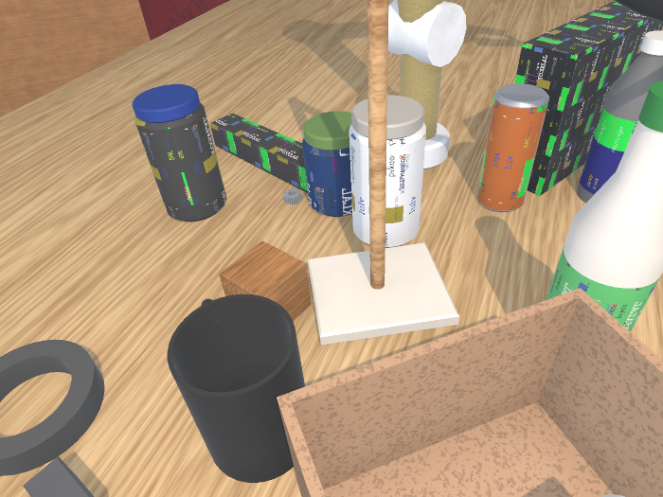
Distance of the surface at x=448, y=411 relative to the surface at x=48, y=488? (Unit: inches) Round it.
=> 11
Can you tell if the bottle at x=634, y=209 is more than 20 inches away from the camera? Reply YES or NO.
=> NO
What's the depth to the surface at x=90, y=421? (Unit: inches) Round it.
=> 15
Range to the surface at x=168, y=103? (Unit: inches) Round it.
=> 20
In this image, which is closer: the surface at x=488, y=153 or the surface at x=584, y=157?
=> surface at x=488, y=153
